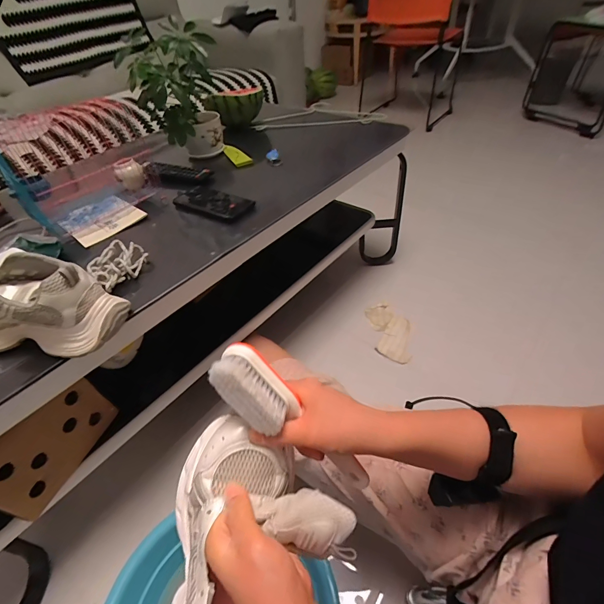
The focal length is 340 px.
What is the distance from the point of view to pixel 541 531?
34.0 cm

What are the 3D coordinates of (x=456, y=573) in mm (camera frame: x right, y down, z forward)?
(177, 312, 393)

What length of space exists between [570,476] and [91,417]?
67.6cm

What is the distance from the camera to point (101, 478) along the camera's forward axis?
30.26 inches

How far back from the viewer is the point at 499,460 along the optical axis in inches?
12.55

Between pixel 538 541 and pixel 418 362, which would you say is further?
pixel 418 362

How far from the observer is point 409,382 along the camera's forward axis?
911 millimetres

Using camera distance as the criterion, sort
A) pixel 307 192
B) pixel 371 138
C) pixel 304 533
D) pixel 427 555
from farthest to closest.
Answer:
1. pixel 307 192
2. pixel 371 138
3. pixel 427 555
4. pixel 304 533

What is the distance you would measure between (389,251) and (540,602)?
1059mm

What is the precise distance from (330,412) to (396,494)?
216 millimetres

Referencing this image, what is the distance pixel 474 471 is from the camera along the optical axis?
326 millimetres

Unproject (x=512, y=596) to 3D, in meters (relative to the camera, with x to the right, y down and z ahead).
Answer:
(0.189, 0.264, 0.307)

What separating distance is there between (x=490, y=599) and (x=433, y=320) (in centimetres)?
85.8

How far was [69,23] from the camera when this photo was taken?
147.5cm

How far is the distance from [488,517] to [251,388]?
31.5 centimetres

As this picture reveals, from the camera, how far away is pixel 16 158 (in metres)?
1.191

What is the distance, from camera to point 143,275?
56.7 cm

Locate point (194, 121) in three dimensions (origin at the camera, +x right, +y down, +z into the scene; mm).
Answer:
(-252, -423, 813)

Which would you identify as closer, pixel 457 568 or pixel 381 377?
pixel 457 568

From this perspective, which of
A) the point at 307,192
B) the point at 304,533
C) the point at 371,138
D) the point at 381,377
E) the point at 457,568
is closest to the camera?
the point at 304,533

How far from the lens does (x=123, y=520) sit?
75.8cm

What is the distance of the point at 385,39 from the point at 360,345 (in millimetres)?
2308

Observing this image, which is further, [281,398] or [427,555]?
[427,555]
